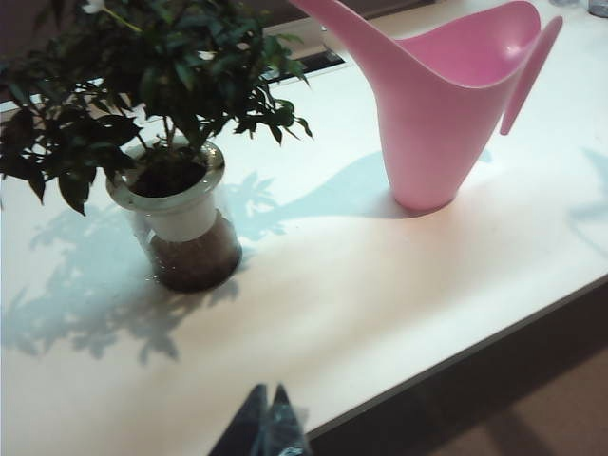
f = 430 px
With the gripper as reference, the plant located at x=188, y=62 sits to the left.
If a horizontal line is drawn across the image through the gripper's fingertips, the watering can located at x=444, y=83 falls above it.
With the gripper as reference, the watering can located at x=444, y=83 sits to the right.
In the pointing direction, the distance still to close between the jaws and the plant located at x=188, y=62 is 28.3 cm.
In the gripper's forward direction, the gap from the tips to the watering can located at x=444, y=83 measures 33.3 cm.
